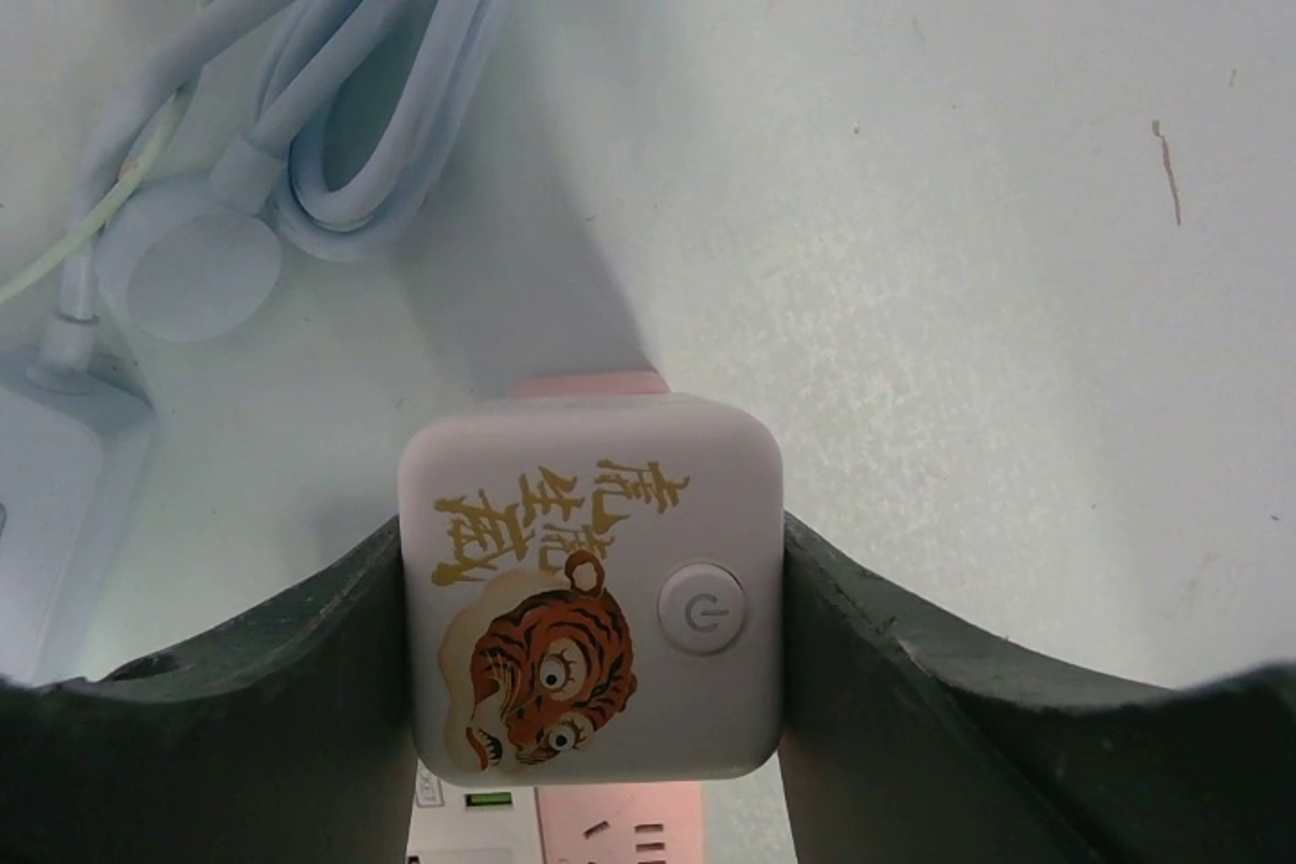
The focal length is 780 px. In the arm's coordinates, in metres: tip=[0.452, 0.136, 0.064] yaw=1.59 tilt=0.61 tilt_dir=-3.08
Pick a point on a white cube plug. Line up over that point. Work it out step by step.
White cube plug: pixel (591, 585)
Where the gripper would land: (596, 524)
Offset right in the picture ≈ 0.001 m
Offset up in the picture ≈ 0.007 m (as if seen from straight overhead; perspective puts the point's pixel below the landing spot)
Picture right, in the arm's axes = (cos(yaw), sin(yaw)) = (cos(1.59), sin(1.59)) = (-0.019, 1.000)
Picture up, in the arm's axes = (-sin(yaw), cos(yaw)) = (-1.000, -0.019)
Move = offset right * picture right + offset up * picture up = 0.001 * (-0.019, 1.000) + 0.007 * (-1.000, -0.019) = (-0.007, 0.001) m
Goal = tip + move = (0.452, 0.136) + (-0.007, 0.001) = (0.445, 0.137) m
Distance to move = sqrt((-0.007)^2 + 0.001^2) = 0.007 m
Lined up before the move (within 0.02 m)? 0.007 < 0.02, so yes
